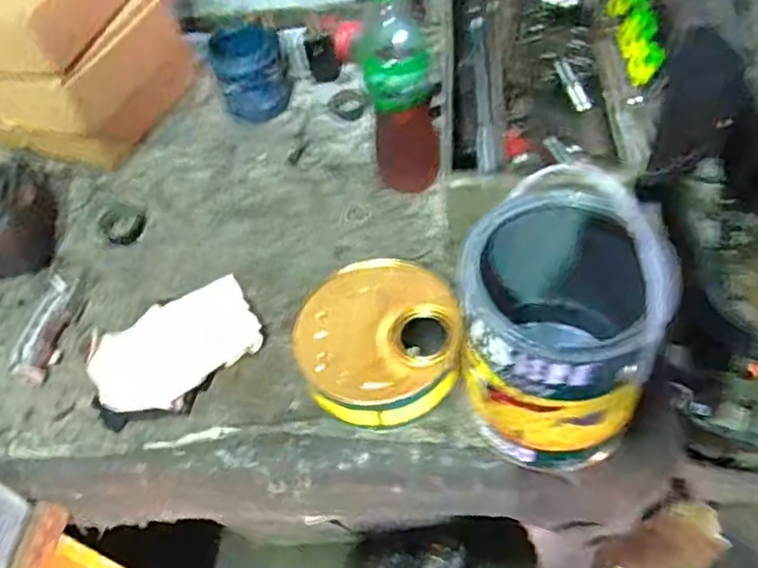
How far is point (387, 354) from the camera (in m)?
0.63
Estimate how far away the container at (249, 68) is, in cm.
93.5
